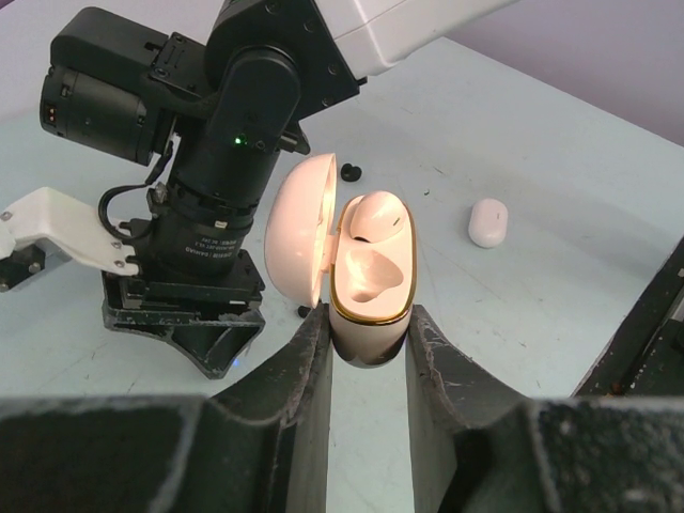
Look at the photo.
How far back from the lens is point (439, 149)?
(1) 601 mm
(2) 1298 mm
(1) 601 mm
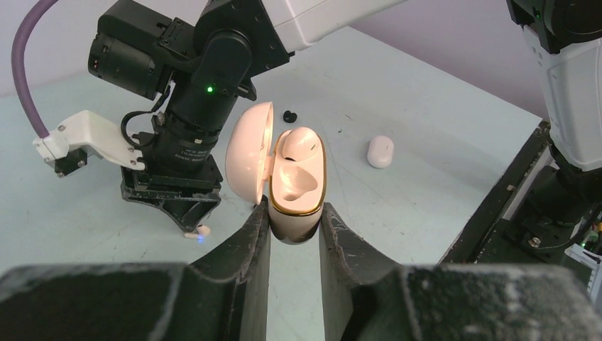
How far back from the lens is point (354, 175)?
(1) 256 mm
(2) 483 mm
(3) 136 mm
(2) 483 mm
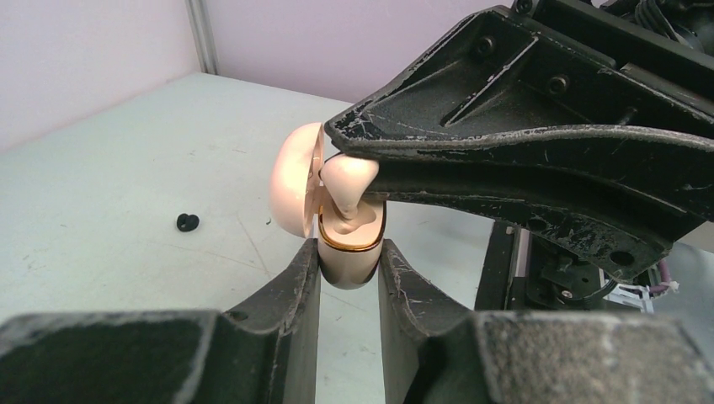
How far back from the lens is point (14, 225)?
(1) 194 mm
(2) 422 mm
(2) 422 mm
